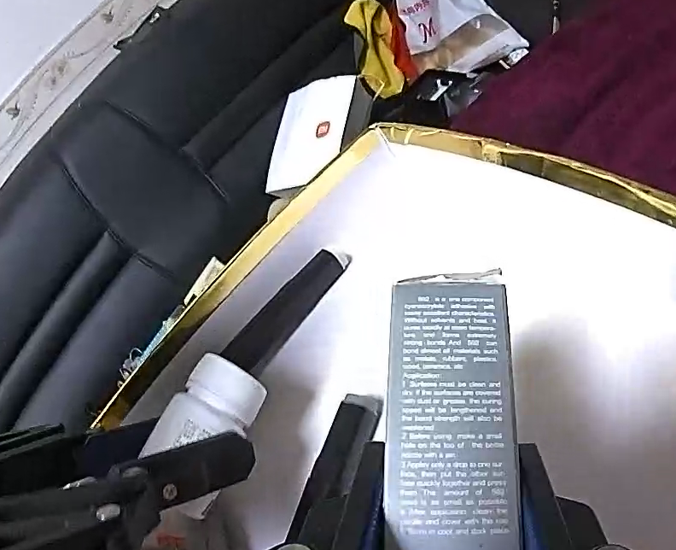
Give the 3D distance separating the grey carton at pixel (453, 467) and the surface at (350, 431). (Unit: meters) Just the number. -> 0.100
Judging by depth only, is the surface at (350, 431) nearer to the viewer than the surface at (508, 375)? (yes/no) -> no
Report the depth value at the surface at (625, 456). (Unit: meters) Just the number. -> 0.139
